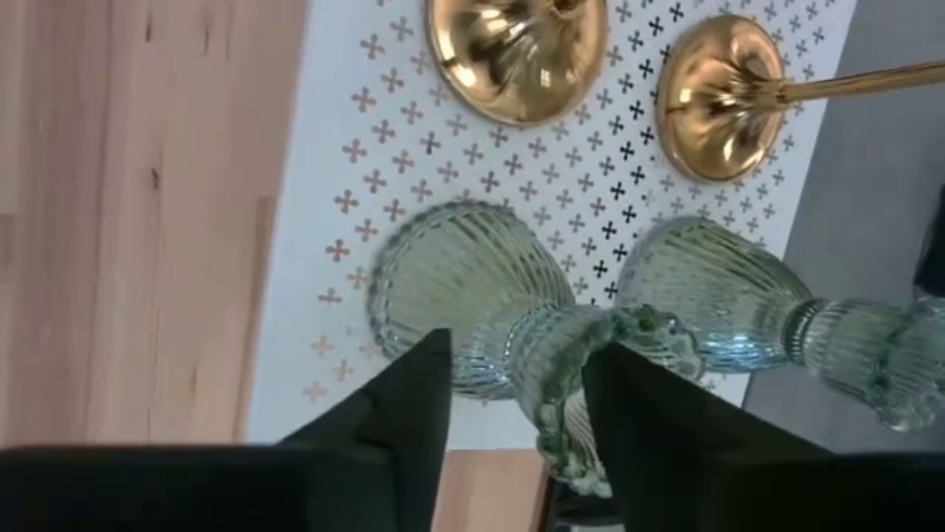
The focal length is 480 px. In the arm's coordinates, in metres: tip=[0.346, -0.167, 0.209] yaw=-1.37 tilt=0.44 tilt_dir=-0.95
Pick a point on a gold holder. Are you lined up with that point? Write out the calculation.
Gold holder: at (517, 46)
Where the gripper would land: (464, 313)
Offset right in the picture: about 0.027 m
Offset up in the picture: about 0.080 m
Picture right, in the arm's axes = (cos(yaw), sin(yaw)) = (cos(-1.37), sin(-1.37)) = (0.199, -0.980)
Picture up, in the arm's axes = (-sin(yaw), cos(yaw)) = (0.980, 0.199)
Move = offset right * picture right + offset up * picture up = 0.027 * (0.199, -0.980) + 0.080 * (0.980, 0.199) = (0.084, -0.011) m
New position = tip + move = (0.346, -0.167) + (0.084, -0.011) = (0.430, -0.178) m
Length of the move = sqrt(0.084^2 + (-0.011)^2) = 0.085 m
Lined up (within 0.02 m)? 0.085 >= 0.02, so no
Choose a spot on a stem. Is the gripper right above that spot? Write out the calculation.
Stem: at (920, 74)
Where the gripper would land: (464, 313)
Offset right in the picture: about 0.126 m
Offset up in the picture: about 0.068 m
Picture right, in the arm's axes = (cos(yaw), sin(yaw)) = (cos(-1.37), sin(-1.37)) = (0.199, -0.980)
Picture up, in the arm's axes = (-sin(yaw), cos(yaw)) = (0.980, 0.199)
Move = offset right * picture right + offset up * picture up = 0.126 * (0.199, -0.980) + 0.068 * (0.980, 0.199) = (0.092, -0.110) m
New position = tip + move = (0.346, -0.167) + (0.092, -0.110) = (0.438, -0.277) m
Length of the move = sqrt(0.092^2 + (-0.110)^2) = 0.143 m
Lined up (within 0.02 m)? 0.143 >= 0.02, so no
